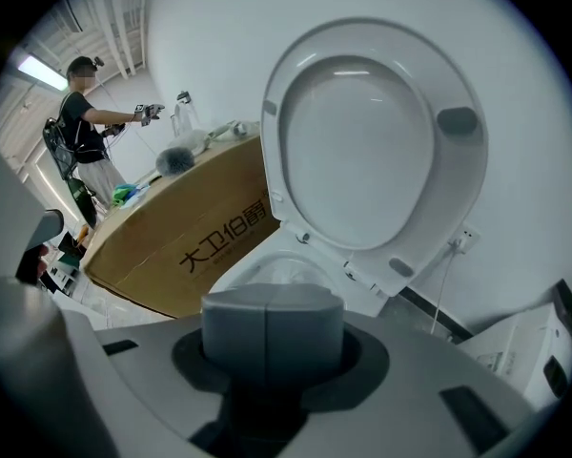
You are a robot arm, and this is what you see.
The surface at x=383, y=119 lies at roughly 4.7 inches from the camera.
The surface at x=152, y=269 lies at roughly 12.5 inches from the camera.
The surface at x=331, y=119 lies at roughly 6.6 inches from the camera.
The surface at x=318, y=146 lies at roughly 8.3 inches from the camera.
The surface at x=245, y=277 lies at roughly 15.7 inches from the camera.
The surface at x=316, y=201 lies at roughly 11.1 inches from the camera.
